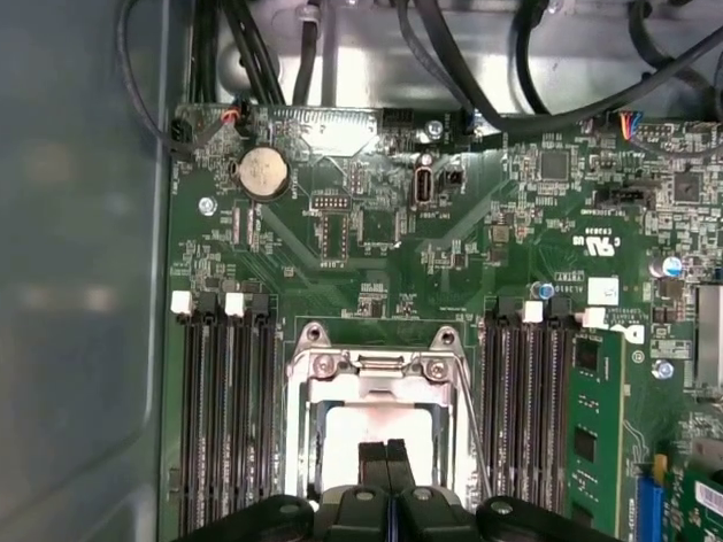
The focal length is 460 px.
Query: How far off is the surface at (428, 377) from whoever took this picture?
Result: 18.5 cm
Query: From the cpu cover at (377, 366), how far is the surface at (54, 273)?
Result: 11.6 cm
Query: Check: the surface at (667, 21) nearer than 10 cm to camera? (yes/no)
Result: no
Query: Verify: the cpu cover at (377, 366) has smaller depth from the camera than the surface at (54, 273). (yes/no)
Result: no
